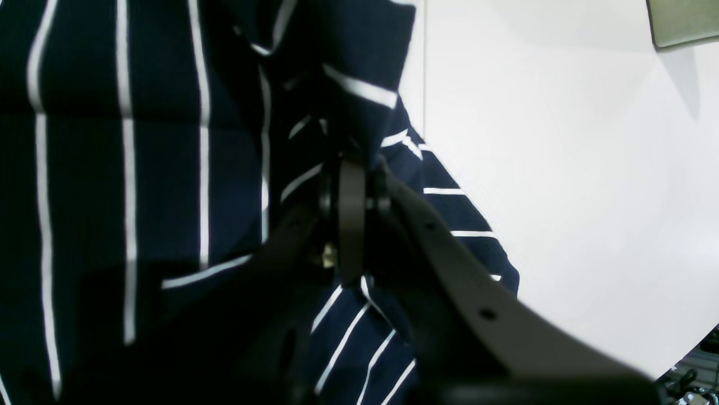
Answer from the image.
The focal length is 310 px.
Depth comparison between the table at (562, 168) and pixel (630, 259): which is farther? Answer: Pixel (630, 259)
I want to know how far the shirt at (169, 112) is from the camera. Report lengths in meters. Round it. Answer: 0.12m
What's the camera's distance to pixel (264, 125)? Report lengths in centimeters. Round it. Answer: 13cm
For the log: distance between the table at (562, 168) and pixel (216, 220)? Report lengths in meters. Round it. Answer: 0.27m
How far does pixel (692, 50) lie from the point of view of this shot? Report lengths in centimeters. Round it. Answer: 40cm
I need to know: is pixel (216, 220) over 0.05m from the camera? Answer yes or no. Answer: Yes
